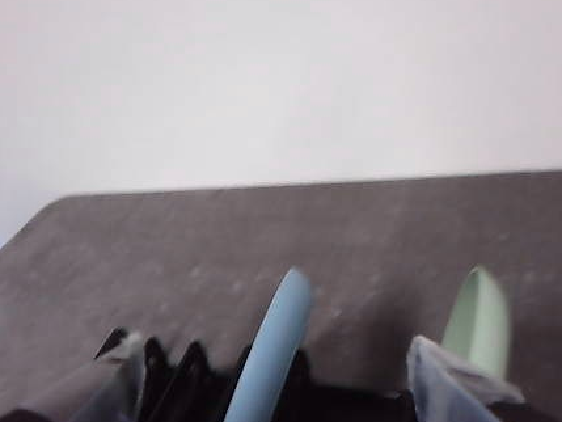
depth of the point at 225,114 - 35.0 inches
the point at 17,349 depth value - 31.2 inches
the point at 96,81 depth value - 36.6 inches
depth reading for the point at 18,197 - 45.9 inches
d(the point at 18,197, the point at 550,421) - 47.6 inches
